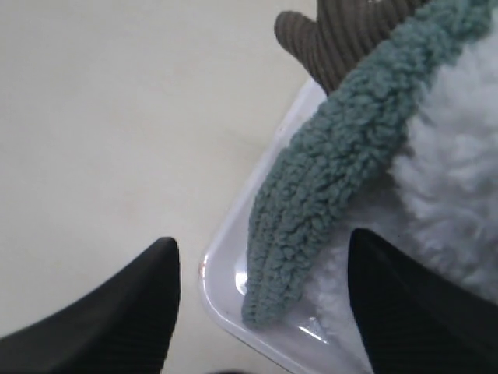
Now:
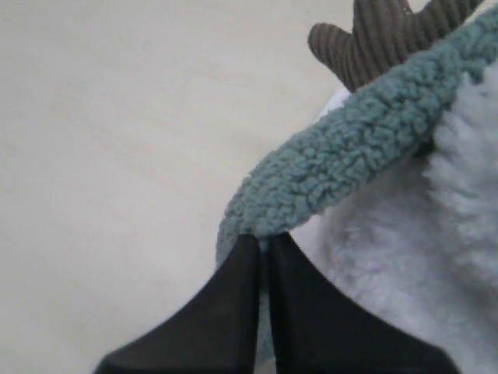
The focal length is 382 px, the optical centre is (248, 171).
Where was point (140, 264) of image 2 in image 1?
[138, 235]
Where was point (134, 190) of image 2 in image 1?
[131, 167]
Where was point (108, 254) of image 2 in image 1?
[107, 227]
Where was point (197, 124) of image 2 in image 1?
[191, 104]
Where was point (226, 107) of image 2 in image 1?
[219, 88]
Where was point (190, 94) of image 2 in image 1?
[184, 76]
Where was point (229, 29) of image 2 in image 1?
[221, 13]
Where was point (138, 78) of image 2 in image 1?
[134, 61]
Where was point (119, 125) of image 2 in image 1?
[116, 106]
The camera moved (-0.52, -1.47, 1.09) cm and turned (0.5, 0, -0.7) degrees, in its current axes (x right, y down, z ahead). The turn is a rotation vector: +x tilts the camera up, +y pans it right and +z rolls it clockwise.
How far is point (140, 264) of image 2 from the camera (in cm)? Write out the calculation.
Match in image 1: (138, 235)
Lens distortion: small
With the camera's turn undone = (138, 235) rotated by (-0.5, 0, 0.7) degrees = (137, 237)
Parallax in y = 237 - 264 = -27 px
Pixels from centre = 237 - 171 = 66 px
Depth = (focal length * move down - pixels from centre * move ahead) / parallax = (382 * (-1.47) - 66 * 1.09) / (-27) = (-561.54 - 71.94) / (-27) = -633.48 / (-27) = 23.5 cm
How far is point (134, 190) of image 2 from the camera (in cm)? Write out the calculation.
Match in image 1: (131, 167)
Lens distortion: small
With the camera's turn undone = (131, 167) rotated by (-0.5, 0, 0.7) degrees = (131, 169)
Parallax in y = 169 - 190 = -21 px
Pixels from centre = 169 - 171 = -2 px
Depth = (focal length * move down - pixels from centre * move ahead) / parallax = (382 * (-1.47) - (-2) * 1.09) / (-21) = (-561.54 - (-2.18)) / (-21) = -559.36 / (-21) = 26.6 cm
